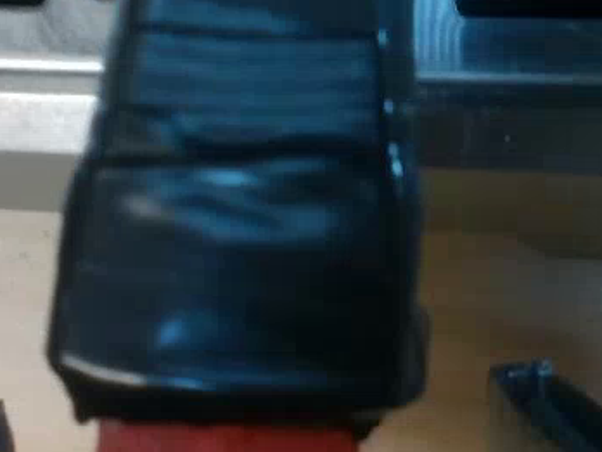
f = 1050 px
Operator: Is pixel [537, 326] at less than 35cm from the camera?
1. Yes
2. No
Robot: 1
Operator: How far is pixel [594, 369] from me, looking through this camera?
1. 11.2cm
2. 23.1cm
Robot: 2
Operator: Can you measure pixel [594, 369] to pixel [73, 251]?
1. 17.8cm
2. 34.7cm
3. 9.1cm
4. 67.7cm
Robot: 1
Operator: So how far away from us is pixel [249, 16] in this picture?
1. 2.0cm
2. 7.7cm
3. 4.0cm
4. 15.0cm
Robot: 2
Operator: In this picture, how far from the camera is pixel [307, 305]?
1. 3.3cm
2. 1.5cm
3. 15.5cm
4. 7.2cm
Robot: 4
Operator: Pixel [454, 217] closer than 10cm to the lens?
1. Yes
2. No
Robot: 2
